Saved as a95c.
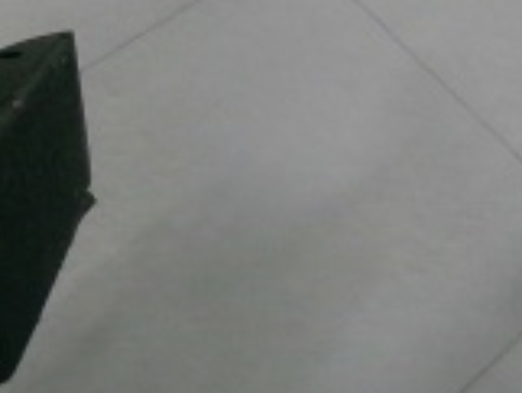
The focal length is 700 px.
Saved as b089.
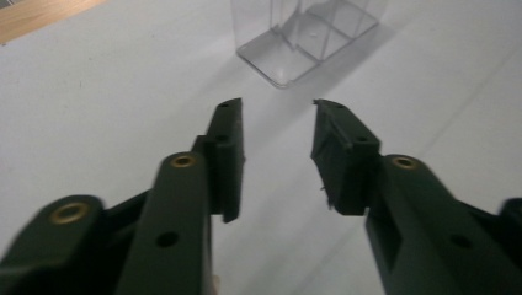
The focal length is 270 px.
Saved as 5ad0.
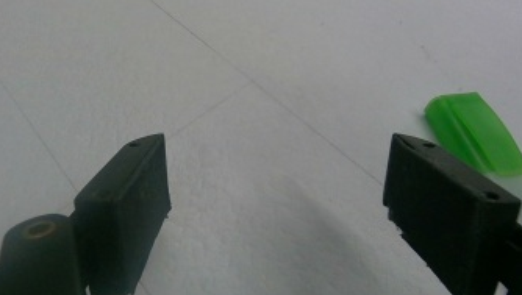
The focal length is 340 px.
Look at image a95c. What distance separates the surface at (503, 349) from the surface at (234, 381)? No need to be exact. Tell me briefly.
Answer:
Around 5cm.
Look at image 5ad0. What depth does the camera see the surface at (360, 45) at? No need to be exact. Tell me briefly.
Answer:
Estimated at 19cm.
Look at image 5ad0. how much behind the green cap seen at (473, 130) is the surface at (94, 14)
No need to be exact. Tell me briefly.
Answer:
It's 5cm deeper.
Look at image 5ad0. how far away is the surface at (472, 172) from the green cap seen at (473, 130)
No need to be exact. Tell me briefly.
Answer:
Around 7cm, point to point.
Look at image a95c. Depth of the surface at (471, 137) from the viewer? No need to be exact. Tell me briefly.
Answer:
About 14cm from the camera.
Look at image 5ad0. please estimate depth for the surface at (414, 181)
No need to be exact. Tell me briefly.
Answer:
Maybe 9cm.
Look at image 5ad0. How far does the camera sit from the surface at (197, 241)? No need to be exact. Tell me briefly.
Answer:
The surface at (197, 241) sits about 13cm away.
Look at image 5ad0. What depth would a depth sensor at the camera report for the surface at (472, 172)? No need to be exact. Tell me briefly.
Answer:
It's about 8cm away.
